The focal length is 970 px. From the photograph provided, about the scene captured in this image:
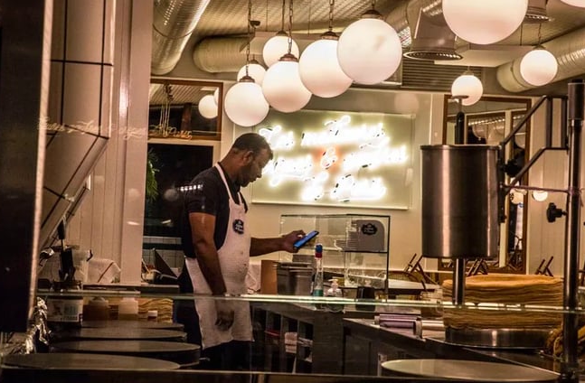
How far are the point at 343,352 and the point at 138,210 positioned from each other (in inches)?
179

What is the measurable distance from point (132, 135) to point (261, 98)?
0.86 meters

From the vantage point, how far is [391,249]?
1204 cm

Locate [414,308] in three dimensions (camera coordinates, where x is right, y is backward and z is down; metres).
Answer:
(0.23, -1.86, 0.22)

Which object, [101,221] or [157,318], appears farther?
[101,221]

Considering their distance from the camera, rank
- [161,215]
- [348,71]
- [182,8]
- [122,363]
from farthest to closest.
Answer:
[161,215]
[182,8]
[348,71]
[122,363]

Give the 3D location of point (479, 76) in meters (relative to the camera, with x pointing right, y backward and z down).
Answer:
(2.40, -12.42, -1.48)

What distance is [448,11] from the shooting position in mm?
3282

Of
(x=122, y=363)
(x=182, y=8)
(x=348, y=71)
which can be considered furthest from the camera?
(x=182, y=8)

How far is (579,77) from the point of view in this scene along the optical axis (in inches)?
472

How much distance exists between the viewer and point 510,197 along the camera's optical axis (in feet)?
40.2

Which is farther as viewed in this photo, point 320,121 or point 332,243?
point 320,121

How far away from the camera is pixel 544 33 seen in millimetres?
10892

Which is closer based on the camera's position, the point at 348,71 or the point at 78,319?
the point at 78,319

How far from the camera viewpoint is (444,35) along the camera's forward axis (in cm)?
673

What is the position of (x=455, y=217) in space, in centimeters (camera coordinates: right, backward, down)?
(37, -218, 6)

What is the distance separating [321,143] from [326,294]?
24.3 ft

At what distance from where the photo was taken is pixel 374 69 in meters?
3.89

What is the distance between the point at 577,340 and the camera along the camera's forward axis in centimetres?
190

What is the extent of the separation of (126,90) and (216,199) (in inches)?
69.7

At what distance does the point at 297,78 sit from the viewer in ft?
16.7

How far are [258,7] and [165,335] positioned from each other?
28.2 feet

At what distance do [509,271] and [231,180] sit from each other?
845 centimetres
